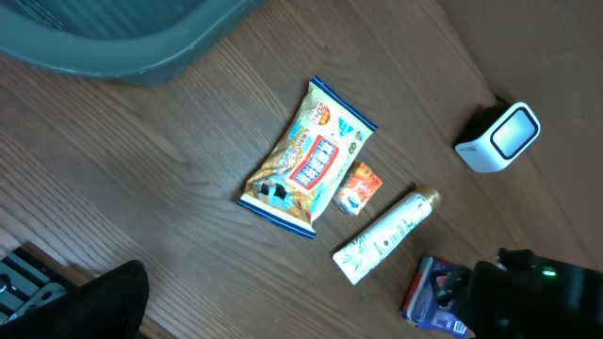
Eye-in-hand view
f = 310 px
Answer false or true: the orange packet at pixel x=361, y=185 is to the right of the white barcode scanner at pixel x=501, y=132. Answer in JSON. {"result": "false"}
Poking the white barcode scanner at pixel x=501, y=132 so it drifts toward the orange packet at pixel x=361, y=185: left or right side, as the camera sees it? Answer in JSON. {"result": "right"}
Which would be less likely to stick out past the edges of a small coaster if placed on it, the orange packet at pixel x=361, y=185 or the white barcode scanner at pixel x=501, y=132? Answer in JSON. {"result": "the orange packet"}
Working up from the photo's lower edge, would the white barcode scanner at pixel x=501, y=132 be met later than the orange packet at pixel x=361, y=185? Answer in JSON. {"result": "yes"}
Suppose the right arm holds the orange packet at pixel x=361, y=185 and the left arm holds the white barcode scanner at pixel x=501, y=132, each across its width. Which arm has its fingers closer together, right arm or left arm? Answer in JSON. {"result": "right arm"}
